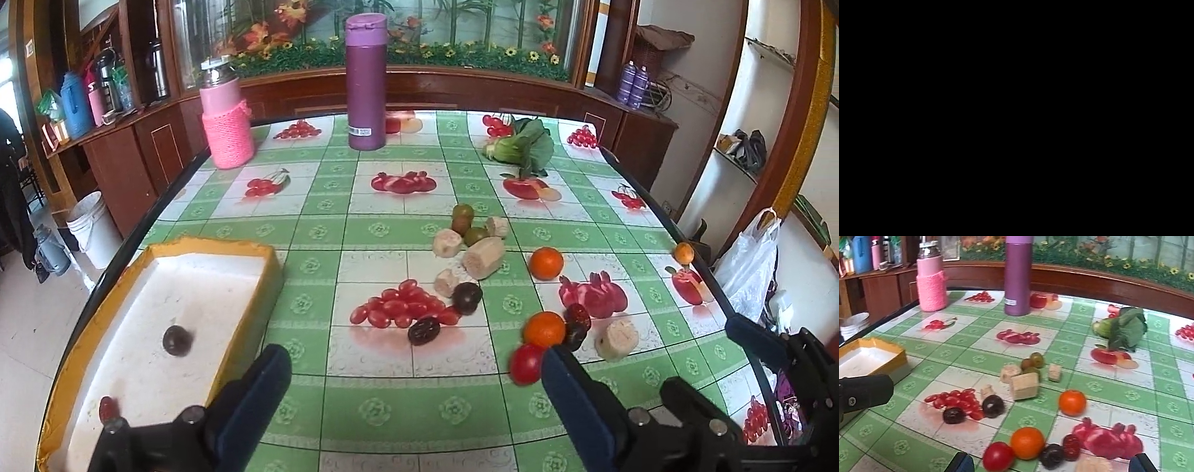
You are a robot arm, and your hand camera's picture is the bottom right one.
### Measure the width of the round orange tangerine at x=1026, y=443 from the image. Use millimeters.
My estimate is 35 millimeters.

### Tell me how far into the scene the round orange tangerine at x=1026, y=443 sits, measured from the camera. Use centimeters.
That's 24.0 centimeters.

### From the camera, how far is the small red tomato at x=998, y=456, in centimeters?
About 22.6 centimeters.

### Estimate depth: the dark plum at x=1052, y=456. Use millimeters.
Depth: 240 millimeters.

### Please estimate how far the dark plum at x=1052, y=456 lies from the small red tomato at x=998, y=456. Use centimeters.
Approximately 5.3 centimeters.

